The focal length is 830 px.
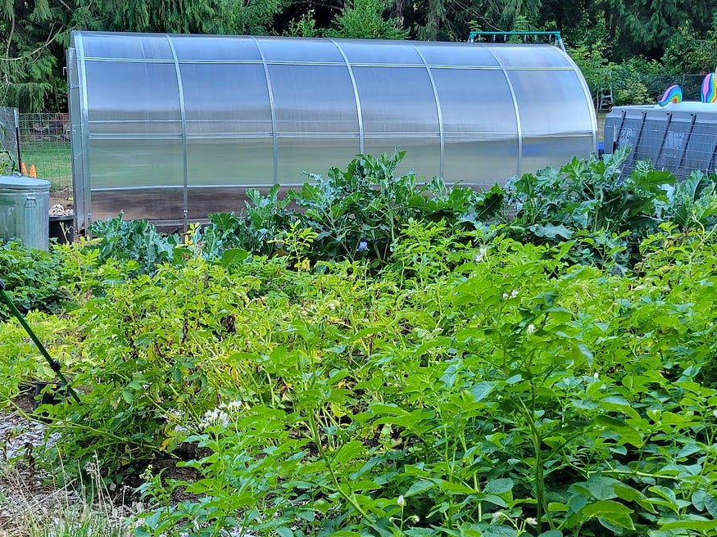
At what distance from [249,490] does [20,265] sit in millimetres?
4914

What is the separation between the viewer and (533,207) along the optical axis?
6330 mm

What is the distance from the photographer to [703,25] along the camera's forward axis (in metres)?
33.9

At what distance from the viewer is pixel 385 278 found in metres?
4.47

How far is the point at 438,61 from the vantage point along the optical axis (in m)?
10.5

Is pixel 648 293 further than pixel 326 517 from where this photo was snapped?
Yes

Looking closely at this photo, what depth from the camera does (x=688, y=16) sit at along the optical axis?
3340 centimetres

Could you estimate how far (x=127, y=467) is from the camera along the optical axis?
3539 mm

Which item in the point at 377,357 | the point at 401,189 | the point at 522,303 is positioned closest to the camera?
the point at 522,303

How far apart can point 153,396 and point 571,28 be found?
105 feet

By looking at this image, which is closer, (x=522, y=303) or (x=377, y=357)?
(x=522, y=303)

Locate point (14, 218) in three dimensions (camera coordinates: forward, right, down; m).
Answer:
(7.27, -3.10, -0.45)

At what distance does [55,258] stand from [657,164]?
10.9 metres

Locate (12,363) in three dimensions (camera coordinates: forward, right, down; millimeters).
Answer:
(3642, -1561, 428)

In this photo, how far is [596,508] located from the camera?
187cm

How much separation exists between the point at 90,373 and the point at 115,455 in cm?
37

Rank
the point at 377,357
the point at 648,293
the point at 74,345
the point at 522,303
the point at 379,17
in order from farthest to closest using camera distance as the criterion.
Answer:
the point at 379,17 → the point at 74,345 → the point at 648,293 → the point at 377,357 → the point at 522,303

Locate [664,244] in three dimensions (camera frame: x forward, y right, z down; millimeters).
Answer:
(4744, 1703, -135)

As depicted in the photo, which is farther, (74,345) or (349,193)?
(349,193)

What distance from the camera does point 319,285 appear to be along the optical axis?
13.9 feet

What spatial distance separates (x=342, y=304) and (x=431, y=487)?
1813 millimetres

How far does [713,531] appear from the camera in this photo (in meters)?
1.91

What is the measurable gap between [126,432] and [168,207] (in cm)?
590
